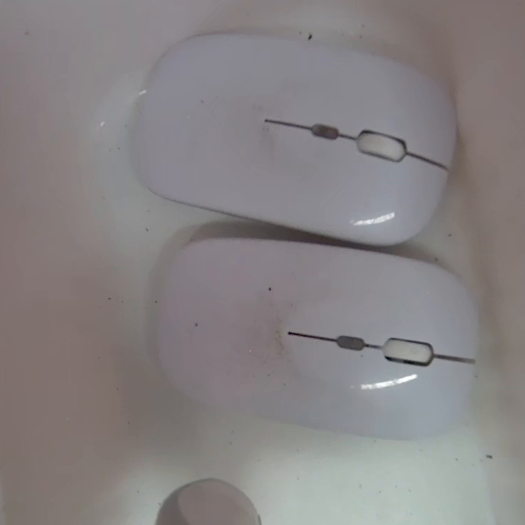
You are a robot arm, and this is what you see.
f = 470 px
<question>Give an estimate of the overall length of the white mouse near (287, 132).</question>
<answer>109 millimeters end to end.</answer>
